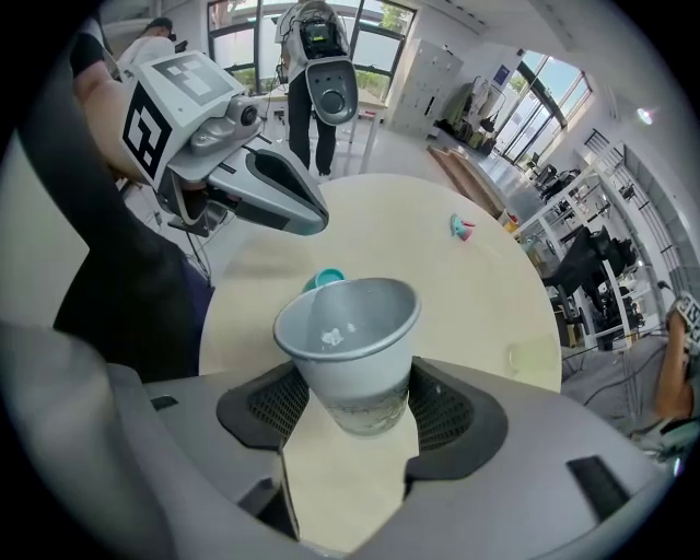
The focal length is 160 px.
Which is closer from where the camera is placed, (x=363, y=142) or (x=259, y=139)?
(x=259, y=139)

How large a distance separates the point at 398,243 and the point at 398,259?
0.04m

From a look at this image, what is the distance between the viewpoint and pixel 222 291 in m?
0.23

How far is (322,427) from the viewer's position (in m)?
0.18

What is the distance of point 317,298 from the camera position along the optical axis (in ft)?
0.33

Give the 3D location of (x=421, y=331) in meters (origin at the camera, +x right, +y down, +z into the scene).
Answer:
(0.110, 0.091, 0.268)

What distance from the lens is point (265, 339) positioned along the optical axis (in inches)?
8.50

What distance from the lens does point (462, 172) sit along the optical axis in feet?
6.96

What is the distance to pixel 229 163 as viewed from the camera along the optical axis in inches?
3.66

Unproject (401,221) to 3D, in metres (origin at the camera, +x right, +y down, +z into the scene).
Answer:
(0.103, -0.136, 0.370)

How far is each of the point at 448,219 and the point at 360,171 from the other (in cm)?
161.6

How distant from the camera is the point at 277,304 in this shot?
24.1 centimetres

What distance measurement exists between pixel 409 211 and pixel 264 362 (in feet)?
1.43

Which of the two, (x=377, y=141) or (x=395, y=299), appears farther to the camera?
(x=377, y=141)

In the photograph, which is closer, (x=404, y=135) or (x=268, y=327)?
(x=268, y=327)

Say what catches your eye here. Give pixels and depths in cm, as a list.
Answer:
- grey paper cup [351,328]: 10.0 cm

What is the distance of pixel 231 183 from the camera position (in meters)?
0.09

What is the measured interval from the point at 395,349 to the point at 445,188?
2.027 ft
